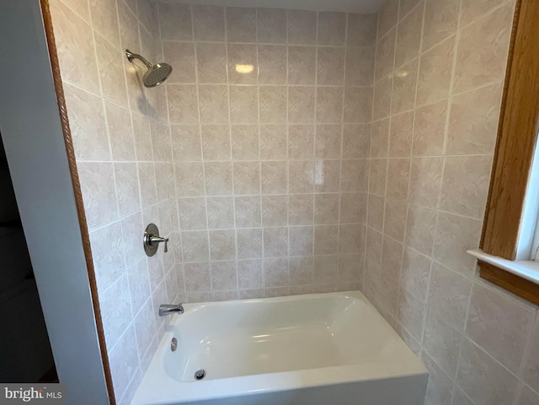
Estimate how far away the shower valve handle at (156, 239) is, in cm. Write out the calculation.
Opposite edges: (152, 223), (152, 256)
True size ≈ 16.9 cm
Size in the image = 256 - 223 = 33 px
Focal length ≈ 220 px
Depth = focal length · true size / size in the image = 220 · 16.9 / 33 = 112.7 cm
